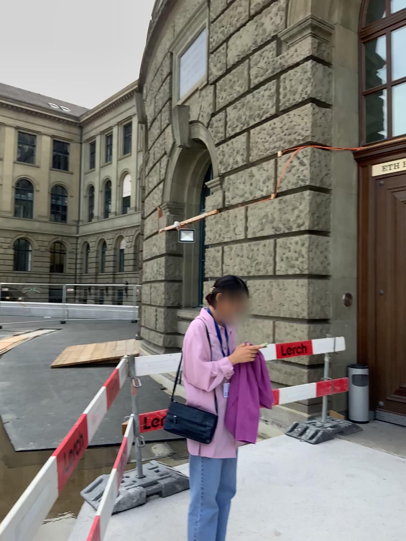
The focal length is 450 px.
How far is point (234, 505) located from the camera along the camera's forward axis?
10.4ft

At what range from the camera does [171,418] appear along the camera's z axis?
2314 millimetres

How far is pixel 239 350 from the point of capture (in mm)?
2393

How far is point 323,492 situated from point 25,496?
2.73 m

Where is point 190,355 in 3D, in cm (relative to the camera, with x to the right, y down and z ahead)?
(-7, 45, 234)

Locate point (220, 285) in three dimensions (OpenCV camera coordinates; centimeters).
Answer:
(9, 9, 241)

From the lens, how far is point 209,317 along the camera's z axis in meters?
2.45

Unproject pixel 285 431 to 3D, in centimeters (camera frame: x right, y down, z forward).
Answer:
(86, 171, 475)

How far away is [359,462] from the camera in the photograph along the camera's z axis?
13.0 ft

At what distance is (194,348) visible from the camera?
7.70 feet

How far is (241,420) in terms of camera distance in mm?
2350

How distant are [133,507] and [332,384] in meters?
2.50

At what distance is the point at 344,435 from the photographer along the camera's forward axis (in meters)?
4.64

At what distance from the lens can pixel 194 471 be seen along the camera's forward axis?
7.79 ft
